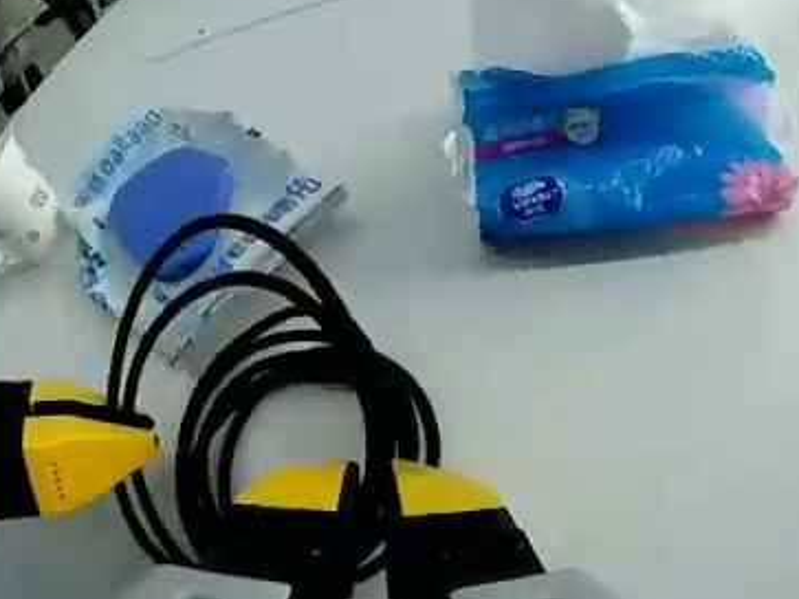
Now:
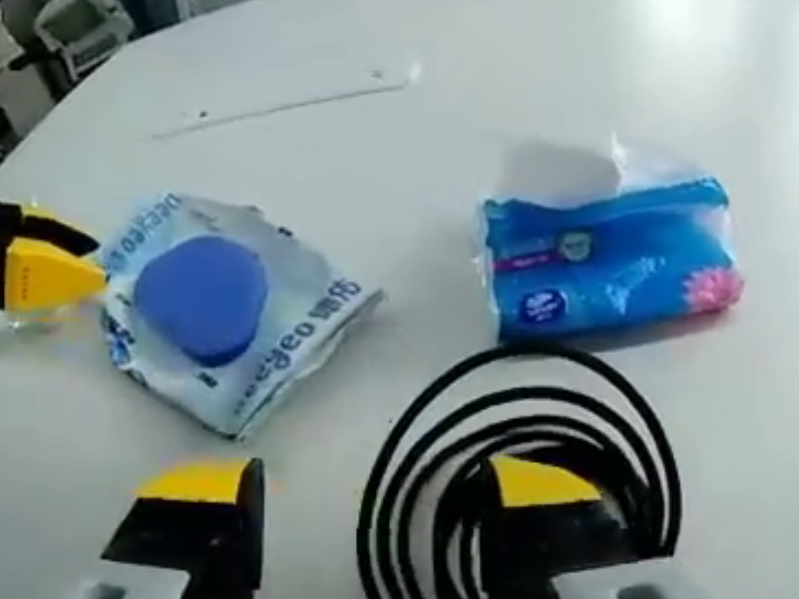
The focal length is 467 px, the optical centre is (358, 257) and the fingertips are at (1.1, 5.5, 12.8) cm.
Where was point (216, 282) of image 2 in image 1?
[183, 194]
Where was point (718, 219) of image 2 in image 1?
[762, 97]
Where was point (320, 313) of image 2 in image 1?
[273, 216]
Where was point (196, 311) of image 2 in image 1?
[161, 226]
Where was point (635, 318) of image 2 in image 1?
[655, 217]
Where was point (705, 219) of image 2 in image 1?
[744, 97]
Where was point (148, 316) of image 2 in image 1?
[118, 236]
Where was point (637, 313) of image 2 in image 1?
[657, 212]
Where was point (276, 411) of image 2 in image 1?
[216, 328]
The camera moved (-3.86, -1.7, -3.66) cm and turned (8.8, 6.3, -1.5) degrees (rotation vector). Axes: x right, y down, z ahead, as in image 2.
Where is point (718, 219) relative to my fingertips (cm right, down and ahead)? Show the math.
In image 1: (762, 97)
Lens distortion: too large to triangulate
Depth by eye ≈ 18.2 cm
Right of the camera ≈ 18.0 cm
Down from the camera ≈ -1.9 cm
Offset = (right, down, depth) - fingertips = (18.0, -1.9, 18.2) - (1.1, 5.5, 12.8) = (16.9, -7.4, 5.4) cm
If I closed now, would that point be between the fingertips? no
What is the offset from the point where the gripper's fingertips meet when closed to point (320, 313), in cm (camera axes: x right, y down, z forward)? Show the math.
In image 1: (273, 216)
Lens distortion: small
With the camera's turn undone = (273, 216) rotated by (-8.8, -6.3, 1.5) degrees = (219, 285)
Shift in x = 219 - 320 = -101 px
Pixels from centre = 219 - 358 = -139 px
Depth = (focal length · move right - pixels from centre · move ahead) / shift = (467 · (-3.86) - (-139) · (-3.66)) / (-101) = (-1802.62 - 508.74) / (-101) = -2311.36 / (-101) = 22.9 cm
Right of the camera = (x - centre x) · depth / focal length = (320 - 358) · 22.9 / 467 = -1.9 cm
Down from the camera = (y - centre y) · depth / focal length = (313 - 257) · 22.9 / 467 = 2.7 cm
Offset = (right, down, depth) - fingertips = (-1.9, 2.7, 22.9) - (1.1, 5.5, 12.8) = (-3.0, -2.8, 10.1) cm
If I closed now, would that point be between the fingertips? no
